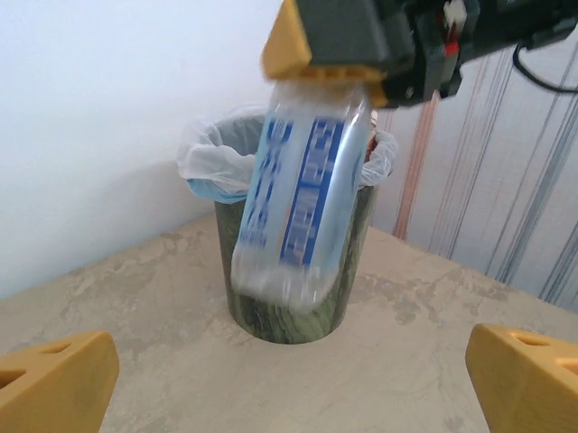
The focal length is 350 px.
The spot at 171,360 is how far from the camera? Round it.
45cm
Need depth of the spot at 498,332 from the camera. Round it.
8cm
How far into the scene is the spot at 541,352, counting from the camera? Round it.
7cm
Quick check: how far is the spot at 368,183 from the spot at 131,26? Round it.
46cm
